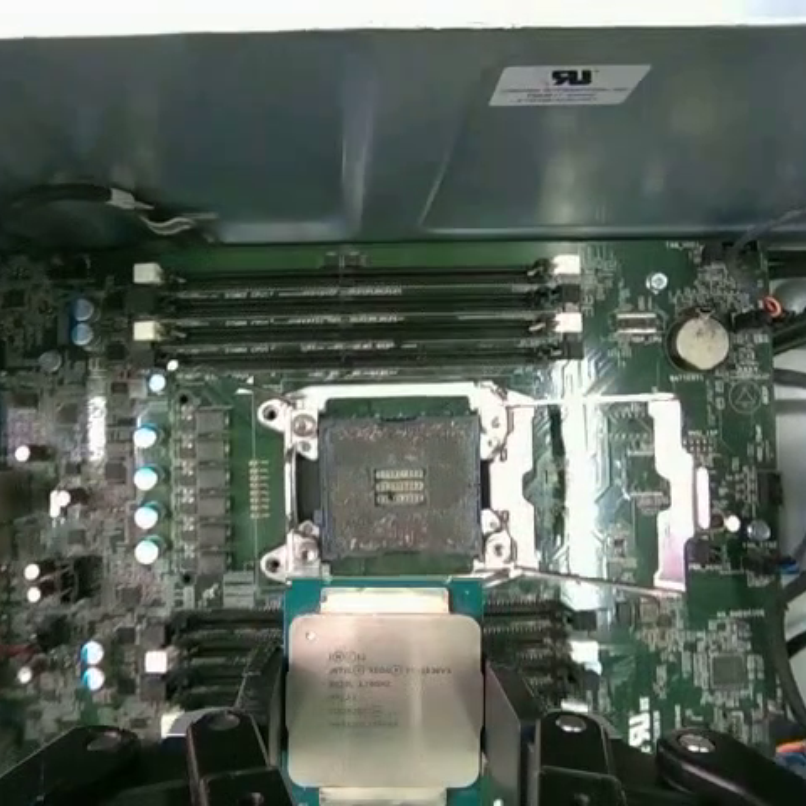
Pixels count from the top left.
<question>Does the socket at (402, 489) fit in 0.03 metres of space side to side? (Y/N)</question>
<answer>N</answer>
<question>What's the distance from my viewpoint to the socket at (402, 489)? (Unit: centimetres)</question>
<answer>About 25.8 centimetres</answer>
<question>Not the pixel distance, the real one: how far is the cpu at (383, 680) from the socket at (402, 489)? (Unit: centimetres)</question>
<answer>About 11.5 centimetres</answer>
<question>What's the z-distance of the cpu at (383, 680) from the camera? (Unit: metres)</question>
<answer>About 0.149 metres</answer>
